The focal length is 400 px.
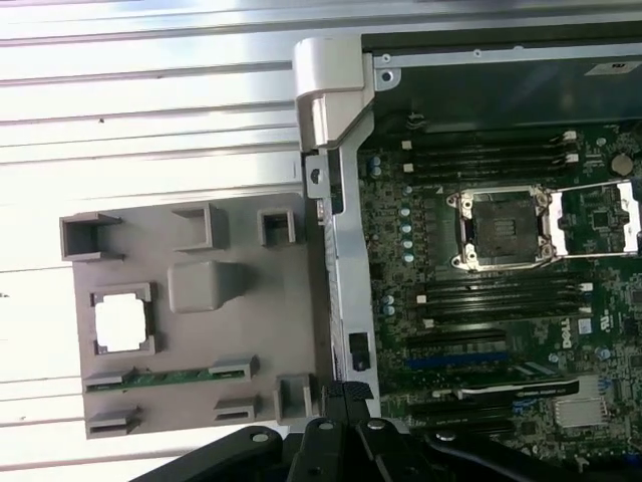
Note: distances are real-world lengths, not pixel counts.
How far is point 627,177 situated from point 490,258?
6.07 inches

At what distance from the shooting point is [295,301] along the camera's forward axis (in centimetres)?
36.8

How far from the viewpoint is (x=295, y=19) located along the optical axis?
0.39 meters

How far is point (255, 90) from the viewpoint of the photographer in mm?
381

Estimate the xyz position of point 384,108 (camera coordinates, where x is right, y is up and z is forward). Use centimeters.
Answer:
(5.0, 10.4, 30.1)

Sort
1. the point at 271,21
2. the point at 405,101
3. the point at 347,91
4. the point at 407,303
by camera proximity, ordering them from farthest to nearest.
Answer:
1. the point at 271,21
2. the point at 407,303
3. the point at 405,101
4. the point at 347,91

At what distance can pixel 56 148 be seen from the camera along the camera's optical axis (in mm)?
375

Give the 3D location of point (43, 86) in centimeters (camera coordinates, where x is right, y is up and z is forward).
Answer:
(-26.5, 15.3, 37.7)

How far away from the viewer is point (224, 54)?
1.253ft

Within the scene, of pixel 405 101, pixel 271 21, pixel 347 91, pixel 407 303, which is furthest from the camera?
pixel 271 21

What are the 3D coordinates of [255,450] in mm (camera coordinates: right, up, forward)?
(-16, -52, 101)

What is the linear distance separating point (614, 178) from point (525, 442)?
10.15 inches

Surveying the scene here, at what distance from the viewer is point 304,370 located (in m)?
0.36

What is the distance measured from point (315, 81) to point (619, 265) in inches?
13.25

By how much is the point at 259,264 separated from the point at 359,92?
0.20 metres

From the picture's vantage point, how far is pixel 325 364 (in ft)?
1.18

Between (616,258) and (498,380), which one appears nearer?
(498,380)

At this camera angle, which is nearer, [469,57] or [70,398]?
[469,57]

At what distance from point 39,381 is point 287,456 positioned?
368 mm

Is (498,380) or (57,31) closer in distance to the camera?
(498,380)

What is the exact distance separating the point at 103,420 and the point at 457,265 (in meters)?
0.34

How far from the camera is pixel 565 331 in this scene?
0.36 meters

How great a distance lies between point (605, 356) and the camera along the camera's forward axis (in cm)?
35.4
